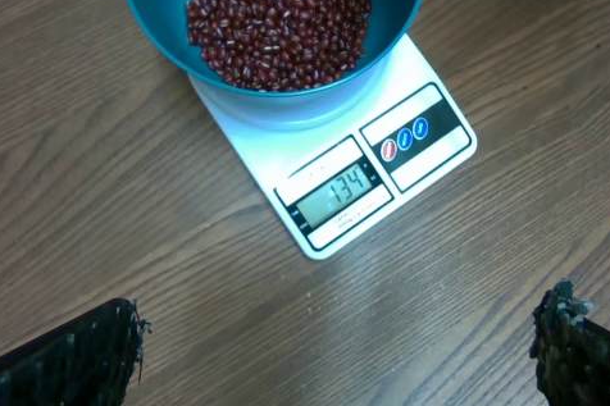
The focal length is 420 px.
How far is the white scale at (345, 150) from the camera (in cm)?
30.4
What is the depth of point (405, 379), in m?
0.29
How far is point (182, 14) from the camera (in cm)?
26.9
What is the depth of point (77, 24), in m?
0.32
